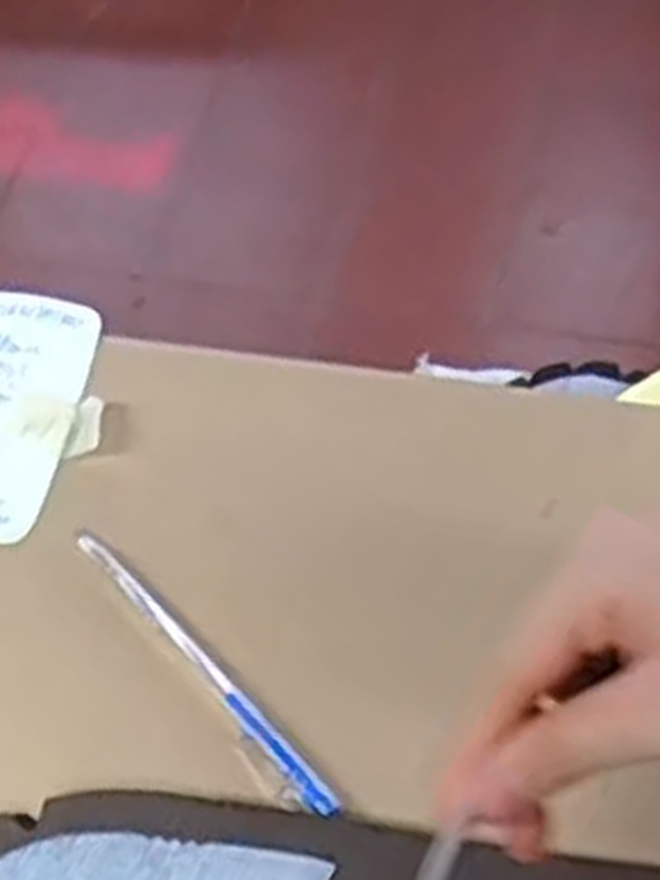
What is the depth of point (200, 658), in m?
0.443
